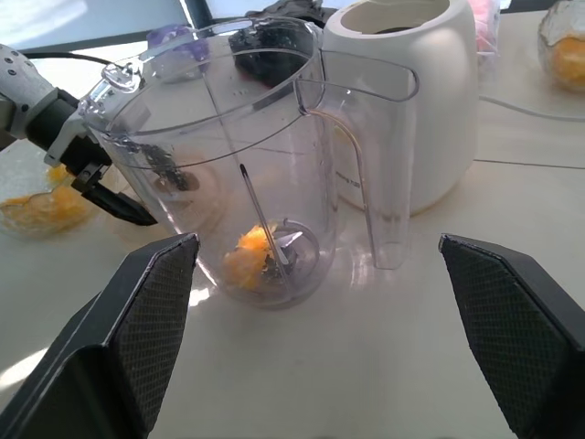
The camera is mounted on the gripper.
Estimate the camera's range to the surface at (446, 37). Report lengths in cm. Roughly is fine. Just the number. 24
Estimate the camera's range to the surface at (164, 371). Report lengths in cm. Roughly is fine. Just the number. 7
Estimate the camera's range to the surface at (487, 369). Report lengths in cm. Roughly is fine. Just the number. 8
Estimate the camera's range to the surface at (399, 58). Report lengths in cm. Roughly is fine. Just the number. 24
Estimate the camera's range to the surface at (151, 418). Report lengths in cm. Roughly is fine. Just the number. 7
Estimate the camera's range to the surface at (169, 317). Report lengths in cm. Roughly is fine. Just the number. 8
